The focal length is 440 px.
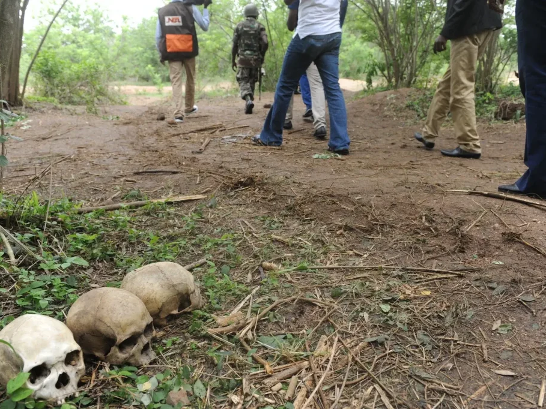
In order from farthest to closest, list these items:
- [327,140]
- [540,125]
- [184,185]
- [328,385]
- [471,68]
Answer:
[327,140], [471,68], [184,185], [540,125], [328,385]

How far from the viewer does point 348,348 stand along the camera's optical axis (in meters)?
1.82

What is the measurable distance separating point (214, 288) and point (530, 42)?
7.84 feet

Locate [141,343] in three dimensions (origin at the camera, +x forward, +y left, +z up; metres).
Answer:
(1.78, 0.53, -0.56)

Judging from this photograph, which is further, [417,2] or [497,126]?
[417,2]

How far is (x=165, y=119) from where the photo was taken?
25.8 ft

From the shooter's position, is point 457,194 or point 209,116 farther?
point 209,116

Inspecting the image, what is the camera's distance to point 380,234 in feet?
8.94

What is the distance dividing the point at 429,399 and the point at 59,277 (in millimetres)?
1816

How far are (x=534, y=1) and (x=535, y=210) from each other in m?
1.25

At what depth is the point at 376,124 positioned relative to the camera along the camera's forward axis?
6968 mm

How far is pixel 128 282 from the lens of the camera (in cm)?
202

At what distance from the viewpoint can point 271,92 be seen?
12.8 metres

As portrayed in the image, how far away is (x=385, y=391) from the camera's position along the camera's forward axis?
1.63 m

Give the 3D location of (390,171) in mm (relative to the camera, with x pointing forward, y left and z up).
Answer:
(4016, -1074, 299)

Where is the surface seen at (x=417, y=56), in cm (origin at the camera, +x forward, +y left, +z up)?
(886, -290, 298)

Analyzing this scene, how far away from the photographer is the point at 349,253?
2.58 meters

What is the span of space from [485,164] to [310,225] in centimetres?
245

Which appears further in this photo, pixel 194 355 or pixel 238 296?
pixel 238 296

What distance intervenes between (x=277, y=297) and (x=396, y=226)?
1.00m

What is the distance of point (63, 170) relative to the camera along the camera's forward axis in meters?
4.32

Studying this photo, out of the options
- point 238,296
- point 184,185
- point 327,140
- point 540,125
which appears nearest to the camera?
point 238,296

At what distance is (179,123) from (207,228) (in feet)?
15.9
